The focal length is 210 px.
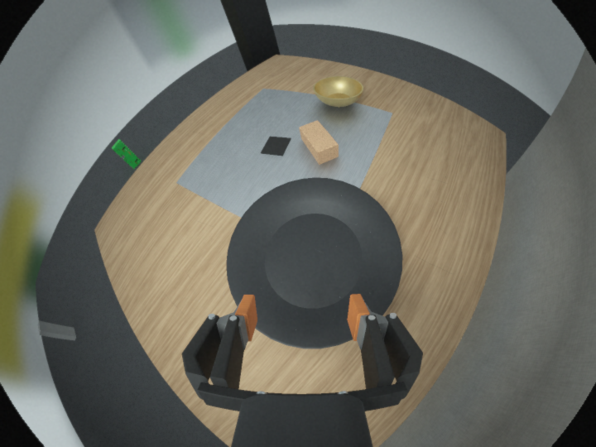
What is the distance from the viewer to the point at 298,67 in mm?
519

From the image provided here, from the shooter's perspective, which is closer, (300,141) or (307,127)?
(307,127)

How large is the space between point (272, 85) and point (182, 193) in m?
0.374

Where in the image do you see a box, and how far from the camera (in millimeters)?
[319,141], 322 millimeters

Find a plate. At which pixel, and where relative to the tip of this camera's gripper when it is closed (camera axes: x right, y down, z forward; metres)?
(314, 260), offset (0.018, -0.018, 0.121)

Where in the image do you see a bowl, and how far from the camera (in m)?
(338, 90), 0.416 m

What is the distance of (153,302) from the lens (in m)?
0.290

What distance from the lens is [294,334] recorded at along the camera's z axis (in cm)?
22.6

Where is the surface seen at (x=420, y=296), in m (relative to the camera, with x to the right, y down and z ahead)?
(0.161, 0.096, 0.233)

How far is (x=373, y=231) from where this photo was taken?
0.267 m

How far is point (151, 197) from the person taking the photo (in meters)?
0.393

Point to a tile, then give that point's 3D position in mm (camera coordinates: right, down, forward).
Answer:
(276, 146), at (-41, -145, 374)

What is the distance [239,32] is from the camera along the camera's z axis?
1284mm

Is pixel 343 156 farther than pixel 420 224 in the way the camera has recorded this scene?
Yes

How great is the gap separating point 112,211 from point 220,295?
433 millimetres

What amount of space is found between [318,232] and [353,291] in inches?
3.71

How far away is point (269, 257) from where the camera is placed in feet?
0.939

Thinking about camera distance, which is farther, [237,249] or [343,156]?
[343,156]

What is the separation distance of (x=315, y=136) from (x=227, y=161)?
179 millimetres

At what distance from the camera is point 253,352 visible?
0.786 ft

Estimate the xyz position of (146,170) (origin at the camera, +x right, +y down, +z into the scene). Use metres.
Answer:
(-0.399, -0.141, 0.443)
